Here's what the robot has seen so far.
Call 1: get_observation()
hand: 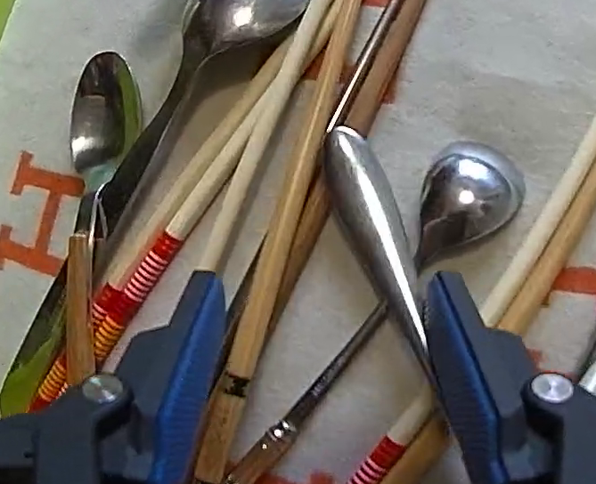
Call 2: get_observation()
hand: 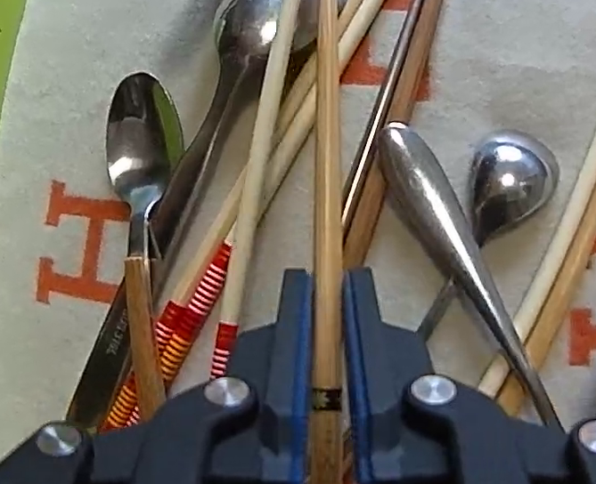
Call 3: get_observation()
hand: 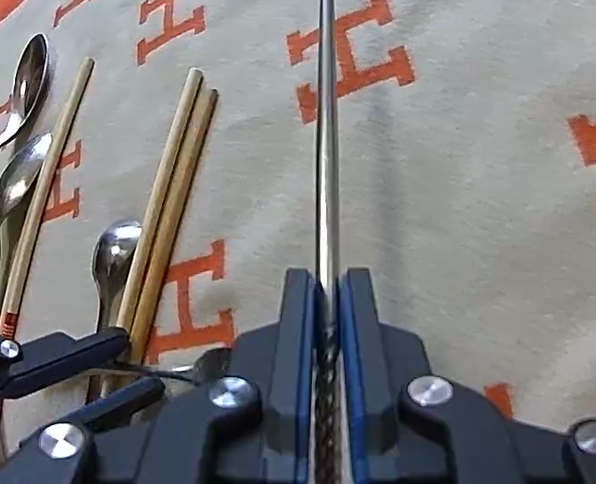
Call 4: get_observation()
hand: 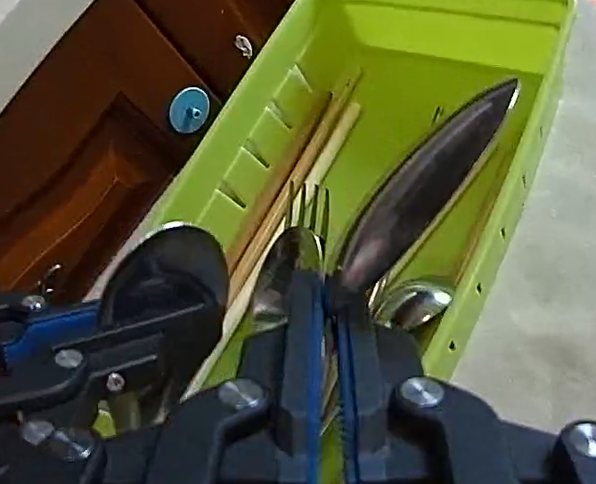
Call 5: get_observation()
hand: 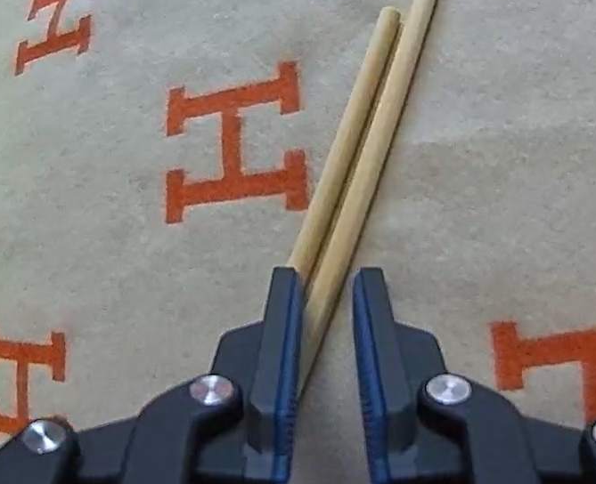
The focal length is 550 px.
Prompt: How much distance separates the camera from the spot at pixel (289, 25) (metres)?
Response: 0.155 m

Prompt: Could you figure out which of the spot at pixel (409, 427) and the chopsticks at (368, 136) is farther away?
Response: The chopsticks at (368, 136)

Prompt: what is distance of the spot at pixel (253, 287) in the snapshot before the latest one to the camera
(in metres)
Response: 0.218 m

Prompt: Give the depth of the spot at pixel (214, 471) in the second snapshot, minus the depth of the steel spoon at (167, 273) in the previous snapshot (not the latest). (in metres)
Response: -0.081 m

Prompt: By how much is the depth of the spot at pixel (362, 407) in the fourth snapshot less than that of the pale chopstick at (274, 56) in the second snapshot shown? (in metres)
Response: 0.072 m

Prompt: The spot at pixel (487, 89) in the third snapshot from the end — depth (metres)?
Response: 0.164 m

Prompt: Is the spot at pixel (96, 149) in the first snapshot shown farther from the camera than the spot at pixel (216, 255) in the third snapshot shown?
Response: No

